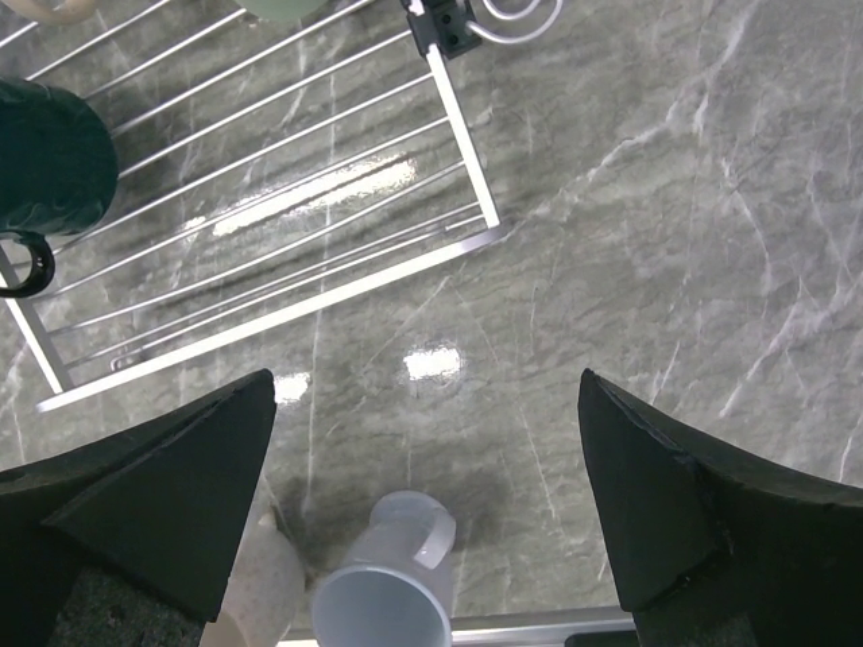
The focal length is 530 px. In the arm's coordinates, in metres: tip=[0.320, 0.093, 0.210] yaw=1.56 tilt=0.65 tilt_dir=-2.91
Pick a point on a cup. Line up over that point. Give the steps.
Cup: at (387, 596)
Where the gripper would land: (493, 275)
Gap right in the picture ≈ -0.052 m
Gap up in the picture ≈ -0.186 m
Picture right, in the arm's axes = (cos(yaw), sin(yaw)) = (cos(1.56), sin(1.56)) = (0.011, 1.000)
Picture up, in the arm's axes = (-sin(yaw), cos(yaw)) = (-1.000, 0.011)
Move = gap right * picture right + gap up * picture up = -0.052 * (0.011, 1.000) + (-0.186) * (-1.000, 0.011) = (0.185, -0.054) m
Target = tip + move = (0.320, 0.093) + (0.185, -0.054) = (0.505, 0.039) m
Distance to move = sqrt(0.185^2 + (-0.054)^2) = 0.193 m
Already lined up (within 0.02 m)? 0.193 >= 0.02, so no
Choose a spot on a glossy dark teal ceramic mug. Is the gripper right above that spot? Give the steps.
Glossy dark teal ceramic mug: at (58, 158)
Where the gripper would land: (493, 275)
Gap right in the picture ≈ -0.229 m
Gap up in the picture ≈ 0.072 m
Picture right, in the arm's axes = (cos(yaw), sin(yaw)) = (cos(1.56), sin(1.56)) = (0.011, 1.000)
Picture up, in the arm's axes = (-sin(yaw), cos(yaw)) = (-1.000, 0.011)
Move = gap right * picture right + gap up * picture up = -0.229 * (0.011, 1.000) + 0.072 * (-1.000, 0.011) = (-0.075, -0.228) m
Target = tip + move = (0.320, 0.093) + (-0.075, -0.228) = (0.245, -0.135) m
Distance to move = sqrt((-0.075)^2 + (-0.228)^2) = 0.240 m
Lined up (within 0.02 m)? 0.240 >= 0.02, so no
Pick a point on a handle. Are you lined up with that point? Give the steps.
Handle: at (41, 275)
Where the gripper would land: (493, 275)
Gap right in the picture ≈ -0.266 m
Gap up in the picture ≈ 0.004 m
Picture right, in the arm's axes = (cos(yaw), sin(yaw)) = (cos(1.56), sin(1.56)) = (0.011, 1.000)
Picture up, in the arm's axes = (-sin(yaw), cos(yaw)) = (-1.000, 0.011)
Move = gap right * picture right + gap up * picture up = -0.266 * (0.011, 1.000) + 0.004 * (-1.000, 0.011) = (-0.007, -0.266) m
Target = tip + move = (0.320, 0.093) + (-0.007, -0.266) = (0.313, -0.173) m
Distance to move = sqrt((-0.007)^2 + (-0.266)^2) = 0.266 m
Lined up (within 0.02 m)? 0.266 >= 0.02, so no
